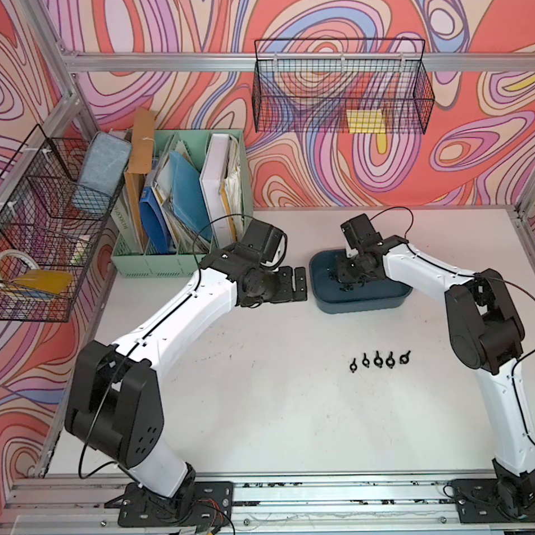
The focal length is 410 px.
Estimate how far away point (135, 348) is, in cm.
47.0
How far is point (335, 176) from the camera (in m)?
1.190
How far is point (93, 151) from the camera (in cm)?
81.3
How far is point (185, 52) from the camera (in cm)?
91.4
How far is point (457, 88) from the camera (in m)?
0.991
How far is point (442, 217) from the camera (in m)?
1.254
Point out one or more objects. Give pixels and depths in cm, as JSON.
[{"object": "yellow card in basket", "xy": [51, 282], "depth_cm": 68.8}, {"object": "blue folder", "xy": [189, 206], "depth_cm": 97.0}, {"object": "aluminium base rail", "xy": [273, 521], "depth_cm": 73.5}, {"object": "yellow sticky note pad", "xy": [361, 126], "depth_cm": 84.5}, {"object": "grey blue sponge pad", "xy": [109, 155], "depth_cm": 82.2}, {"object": "brown cardboard folder", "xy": [141, 148], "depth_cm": 89.9}]
